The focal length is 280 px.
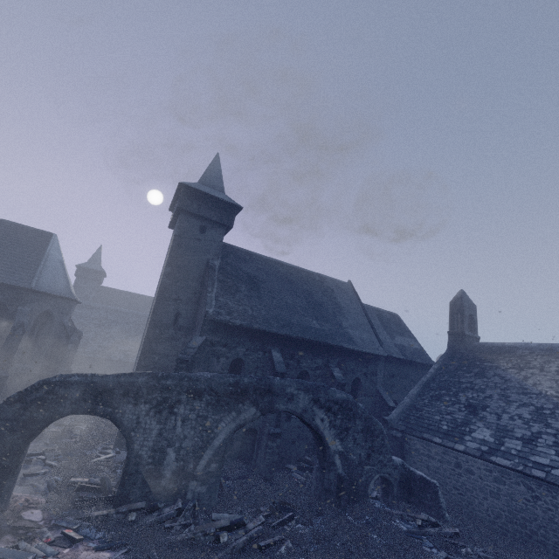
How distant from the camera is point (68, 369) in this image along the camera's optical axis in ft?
72.5

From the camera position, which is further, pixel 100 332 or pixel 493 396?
pixel 100 332

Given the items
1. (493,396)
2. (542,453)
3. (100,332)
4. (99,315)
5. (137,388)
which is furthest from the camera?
(99,315)

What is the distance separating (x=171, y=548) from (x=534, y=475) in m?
13.6

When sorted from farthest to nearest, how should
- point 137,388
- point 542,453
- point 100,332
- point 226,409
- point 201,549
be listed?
1. point 100,332
2. point 542,453
3. point 226,409
4. point 137,388
5. point 201,549

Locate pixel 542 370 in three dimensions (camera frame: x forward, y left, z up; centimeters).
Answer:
(1537, -1448, -502)

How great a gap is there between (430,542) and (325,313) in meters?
12.7

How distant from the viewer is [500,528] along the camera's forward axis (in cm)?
1177

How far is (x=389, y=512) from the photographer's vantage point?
11.9m

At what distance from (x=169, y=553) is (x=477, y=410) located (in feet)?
51.7

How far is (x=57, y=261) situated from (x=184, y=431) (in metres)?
18.4

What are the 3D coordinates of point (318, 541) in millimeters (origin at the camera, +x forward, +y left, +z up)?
(9008, -1253, -8459)

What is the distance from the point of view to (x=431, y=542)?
10320 mm

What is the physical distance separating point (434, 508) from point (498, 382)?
8376 millimetres

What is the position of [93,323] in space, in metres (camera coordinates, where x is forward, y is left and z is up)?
(34.47, 22.89, -5.44)

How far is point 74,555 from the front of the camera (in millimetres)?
7129

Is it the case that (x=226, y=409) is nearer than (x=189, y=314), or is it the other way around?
(x=226, y=409)

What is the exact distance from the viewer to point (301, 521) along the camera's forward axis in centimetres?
1042

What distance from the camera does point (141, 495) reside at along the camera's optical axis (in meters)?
9.07

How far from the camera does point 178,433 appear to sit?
9930 millimetres

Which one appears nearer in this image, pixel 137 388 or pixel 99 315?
pixel 137 388

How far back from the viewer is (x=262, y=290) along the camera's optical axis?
1878 centimetres

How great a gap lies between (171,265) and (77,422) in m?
10.6
